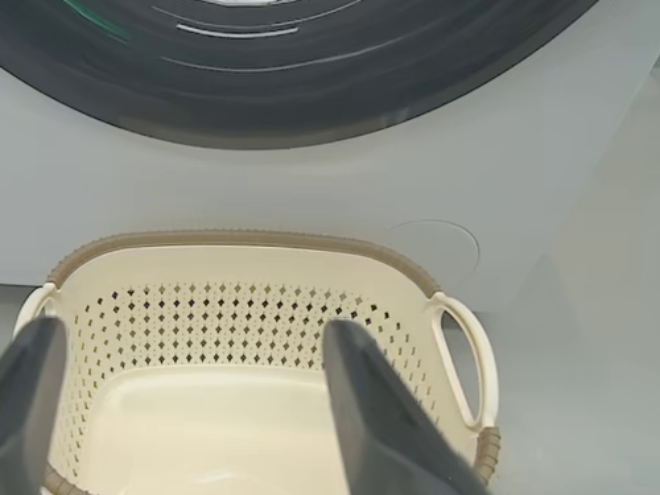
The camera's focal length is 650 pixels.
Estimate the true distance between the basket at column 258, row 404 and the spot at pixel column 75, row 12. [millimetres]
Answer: 328
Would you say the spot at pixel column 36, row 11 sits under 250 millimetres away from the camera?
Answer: no
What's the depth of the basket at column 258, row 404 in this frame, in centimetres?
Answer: 52.6
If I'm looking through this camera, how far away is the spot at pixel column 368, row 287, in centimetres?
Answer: 50.3
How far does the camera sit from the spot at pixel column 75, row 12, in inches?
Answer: 13.8
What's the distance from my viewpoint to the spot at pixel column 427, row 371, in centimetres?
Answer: 46.9
